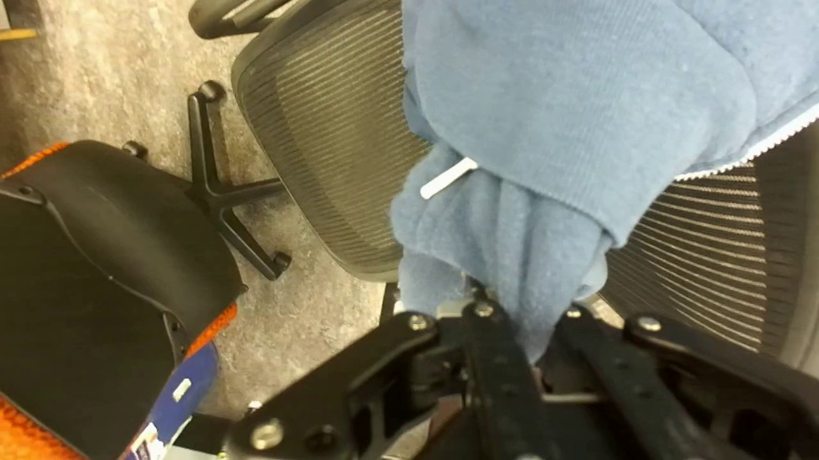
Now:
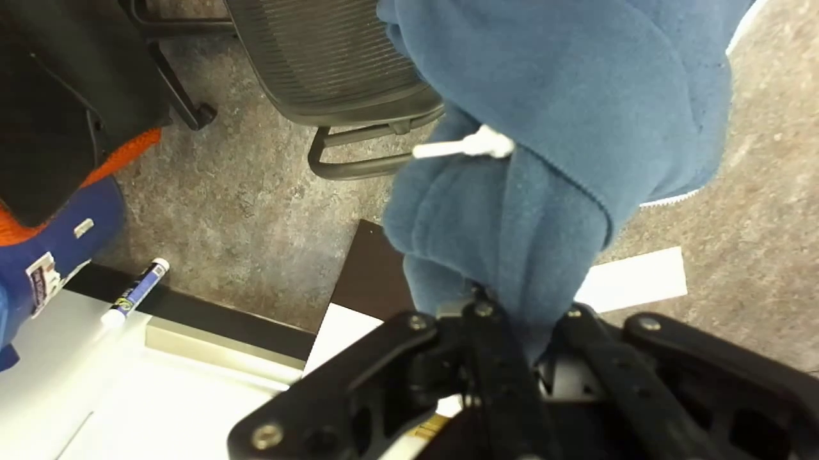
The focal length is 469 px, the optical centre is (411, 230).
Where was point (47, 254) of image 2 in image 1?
[150, 425]
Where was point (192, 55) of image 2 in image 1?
[263, 211]
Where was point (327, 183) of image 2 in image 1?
hidden
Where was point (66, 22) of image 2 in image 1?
[140, 235]
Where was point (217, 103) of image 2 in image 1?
[291, 250]
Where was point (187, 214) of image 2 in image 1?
[276, 357]
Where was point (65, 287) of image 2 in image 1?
[173, 445]
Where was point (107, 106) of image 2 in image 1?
[182, 304]
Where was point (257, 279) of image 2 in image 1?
hidden
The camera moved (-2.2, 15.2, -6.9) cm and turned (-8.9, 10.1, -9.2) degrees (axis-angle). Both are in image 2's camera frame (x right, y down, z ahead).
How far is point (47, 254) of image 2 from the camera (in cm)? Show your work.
Match in image 1: (150, 425)
Lens distortion: small
Corrected for the turn = (150, 425) rotated by (8.9, -10.1, 9.2) degrees = (19, 310)
Parallax in y = 310 − 254 = 56 px
Pixels from centre = 310 − 230 = 80 px
Depth = (focal length × move down − pixels from centre × move ahead) ÷ parallax = (469 × 15.2 − 80 × (-6.9)) ÷ 56 = (7128.8 − (-552)) ÷ 56 = 7680.8 ÷ 56 = 137.2 cm
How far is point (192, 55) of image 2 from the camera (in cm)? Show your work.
Match in image 1: (263, 211)
Lens distortion: small
Corrected for the turn = (263, 211) rotated by (8.9, -10.1, 9.2) degrees = (173, 100)
Parallax in y = 100 − 55 = 45 px
Pixels from centre = 100 − 230 = -130 px
Depth = (focal length × move down − pixels from centre × move ahead) ÷ parallax = (469 × 15.2 − (-130) × (-6.9)) ÷ 45 = (7128.8 − 897) ÷ 45 = 6231.8 ÷ 45 = 138.5 cm
